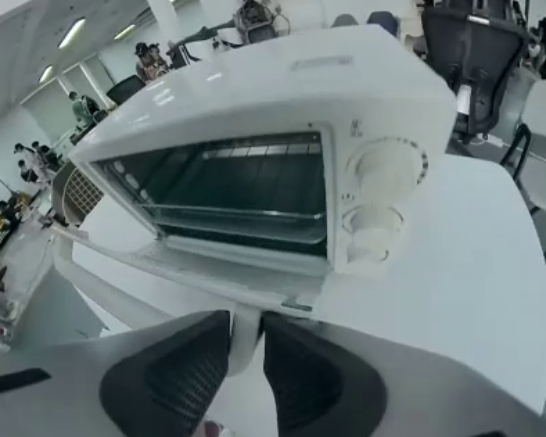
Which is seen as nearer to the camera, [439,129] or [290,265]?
[439,129]

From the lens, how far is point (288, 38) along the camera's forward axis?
22.3 centimetres

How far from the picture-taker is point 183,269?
1.142 feet

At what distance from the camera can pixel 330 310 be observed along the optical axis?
0.27m

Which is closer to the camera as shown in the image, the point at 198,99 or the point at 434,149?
the point at 434,149

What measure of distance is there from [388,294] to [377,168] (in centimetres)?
21.5

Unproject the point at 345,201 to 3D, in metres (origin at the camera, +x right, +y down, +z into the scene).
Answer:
(0.060, -0.013, 0.168)

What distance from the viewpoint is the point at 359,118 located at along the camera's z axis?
0.354 ft

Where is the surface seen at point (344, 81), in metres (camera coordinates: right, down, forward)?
(0.044, -0.081, 0.109)

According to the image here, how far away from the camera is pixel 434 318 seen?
9.19 inches

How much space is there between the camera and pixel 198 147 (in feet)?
1.47

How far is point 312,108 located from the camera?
112mm

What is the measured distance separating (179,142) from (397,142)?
0.508 ft

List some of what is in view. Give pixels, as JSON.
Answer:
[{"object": "white door handle", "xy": [241, 332]}, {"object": "wire rack", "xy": [223, 183]}]

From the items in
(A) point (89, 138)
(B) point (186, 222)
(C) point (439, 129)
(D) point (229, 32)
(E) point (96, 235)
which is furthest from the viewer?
(D) point (229, 32)

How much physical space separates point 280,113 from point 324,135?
32mm

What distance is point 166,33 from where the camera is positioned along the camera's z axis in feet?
6.62

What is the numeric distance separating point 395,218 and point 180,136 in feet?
0.61
